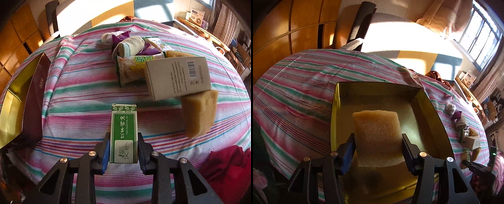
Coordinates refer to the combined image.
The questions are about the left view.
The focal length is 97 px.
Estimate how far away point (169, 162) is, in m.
0.07
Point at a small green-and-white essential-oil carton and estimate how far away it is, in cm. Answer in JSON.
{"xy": [124, 133], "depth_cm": 10.2}
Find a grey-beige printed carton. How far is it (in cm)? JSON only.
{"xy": [177, 77], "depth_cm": 10.1}
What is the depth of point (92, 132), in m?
0.14
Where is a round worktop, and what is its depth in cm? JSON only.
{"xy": [87, 97], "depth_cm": 16.1}
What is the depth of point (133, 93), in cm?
16.2
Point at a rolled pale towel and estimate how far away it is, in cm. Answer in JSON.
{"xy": [130, 45], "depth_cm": 15.2}
